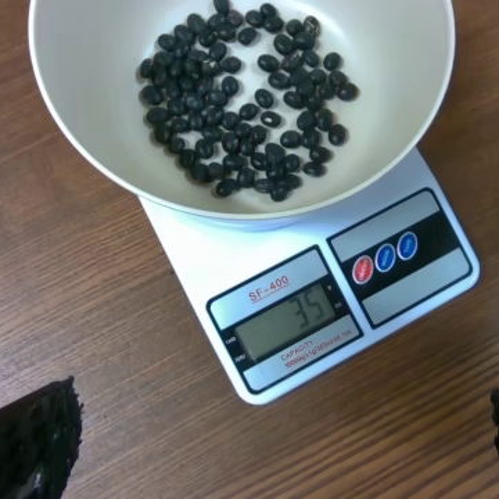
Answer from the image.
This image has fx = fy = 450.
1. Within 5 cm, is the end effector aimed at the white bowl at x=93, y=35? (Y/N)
N.
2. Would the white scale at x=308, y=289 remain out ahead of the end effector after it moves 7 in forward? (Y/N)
N.
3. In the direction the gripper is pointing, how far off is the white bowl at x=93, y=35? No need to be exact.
Moving straight along its axis, the tool tip reaches the level of the white bowl at x=93, y=35 after 16 cm.
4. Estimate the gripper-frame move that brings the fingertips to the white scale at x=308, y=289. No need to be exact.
The fingertips will meet the white scale at x=308, y=289 after a gripper-frame move of 1 cm to the right, 5 cm down and 14 cm forward.
